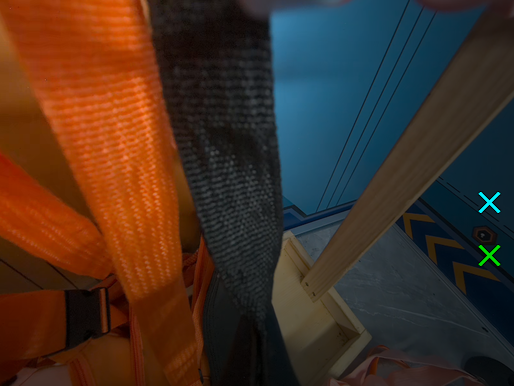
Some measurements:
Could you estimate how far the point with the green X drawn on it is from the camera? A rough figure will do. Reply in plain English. Measured from the camera, the point with the green X drawn on it is 0.50 meters away.
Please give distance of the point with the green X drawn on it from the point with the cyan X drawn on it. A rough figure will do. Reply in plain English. The distance from the point with the green X drawn on it to the point with the cyan X drawn on it is 0.12 meters.
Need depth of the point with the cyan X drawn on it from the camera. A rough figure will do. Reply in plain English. Along the camera's viewing axis, the point with the cyan X drawn on it is 0.48 meters out.
